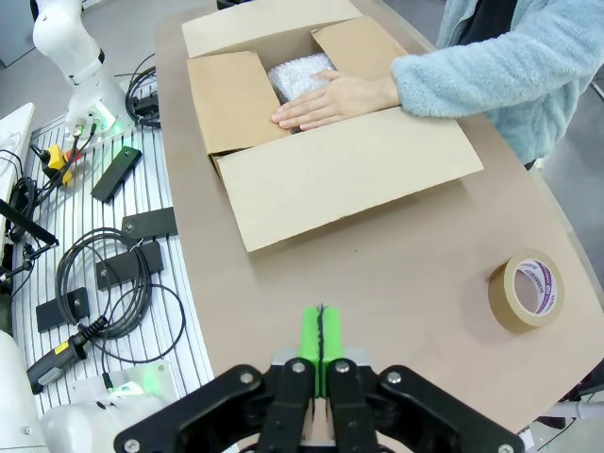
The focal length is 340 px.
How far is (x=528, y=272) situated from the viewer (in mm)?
419

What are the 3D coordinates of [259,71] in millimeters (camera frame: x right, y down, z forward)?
(-70, -266, 496)

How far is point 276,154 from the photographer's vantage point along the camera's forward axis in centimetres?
41.2

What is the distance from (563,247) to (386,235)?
0.323m

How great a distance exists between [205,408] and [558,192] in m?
2.028

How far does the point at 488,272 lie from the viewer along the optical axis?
1.440 feet

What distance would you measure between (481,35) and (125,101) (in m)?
0.872

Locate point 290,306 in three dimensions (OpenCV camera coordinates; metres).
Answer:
(-0.016, 0.091, 0.431)

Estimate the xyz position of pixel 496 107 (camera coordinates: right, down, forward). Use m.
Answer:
(0.277, -0.183, 0.399)

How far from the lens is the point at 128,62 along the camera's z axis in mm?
2067

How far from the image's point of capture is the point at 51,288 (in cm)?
59.7

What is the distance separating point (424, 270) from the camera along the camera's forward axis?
0.444 meters

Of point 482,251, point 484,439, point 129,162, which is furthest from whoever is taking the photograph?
point 129,162

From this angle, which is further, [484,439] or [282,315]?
[282,315]

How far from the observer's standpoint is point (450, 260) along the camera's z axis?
44.9cm

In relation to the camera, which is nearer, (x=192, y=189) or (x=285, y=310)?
(x=285, y=310)

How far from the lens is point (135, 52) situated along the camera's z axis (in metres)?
2.125

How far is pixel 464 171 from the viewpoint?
0.405 meters

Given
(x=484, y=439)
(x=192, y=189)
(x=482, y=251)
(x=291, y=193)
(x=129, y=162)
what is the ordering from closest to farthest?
(x=484, y=439), (x=291, y=193), (x=482, y=251), (x=192, y=189), (x=129, y=162)

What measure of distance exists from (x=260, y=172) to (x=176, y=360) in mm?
372

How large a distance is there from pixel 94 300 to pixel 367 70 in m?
0.665

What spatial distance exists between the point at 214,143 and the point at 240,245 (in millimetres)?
146

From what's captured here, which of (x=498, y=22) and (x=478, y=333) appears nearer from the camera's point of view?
(x=478, y=333)
